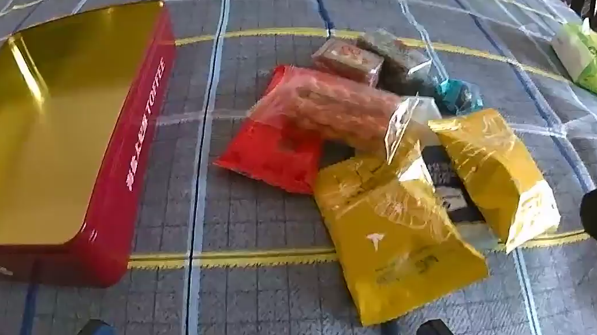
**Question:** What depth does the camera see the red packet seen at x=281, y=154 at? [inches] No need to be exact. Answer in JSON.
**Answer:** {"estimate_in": 8}

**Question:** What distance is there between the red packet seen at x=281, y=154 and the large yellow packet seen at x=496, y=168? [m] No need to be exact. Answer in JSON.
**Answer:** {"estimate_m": 0.13}

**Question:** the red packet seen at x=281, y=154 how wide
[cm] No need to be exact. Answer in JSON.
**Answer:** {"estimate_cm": 6}

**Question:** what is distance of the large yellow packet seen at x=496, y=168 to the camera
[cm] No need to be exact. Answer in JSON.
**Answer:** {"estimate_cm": 18}

